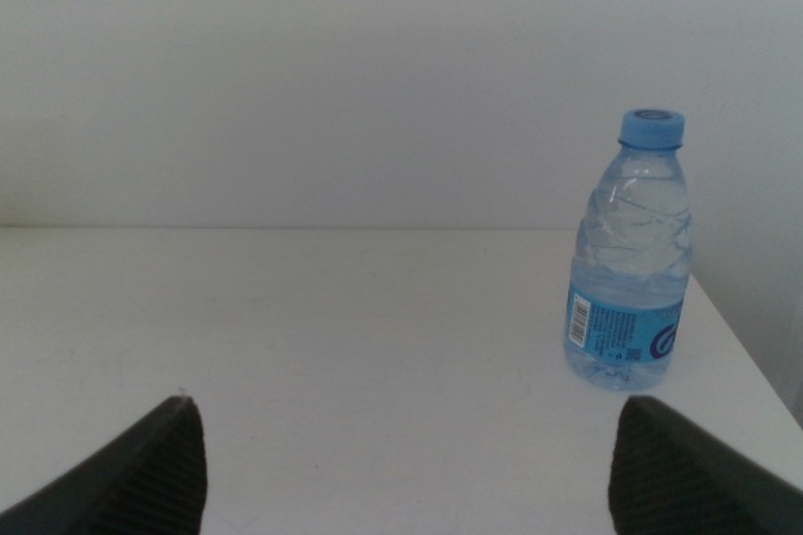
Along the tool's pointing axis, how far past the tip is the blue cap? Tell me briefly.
Approx. 254mm.
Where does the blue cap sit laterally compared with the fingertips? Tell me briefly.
For the blue cap: 137mm to the right.
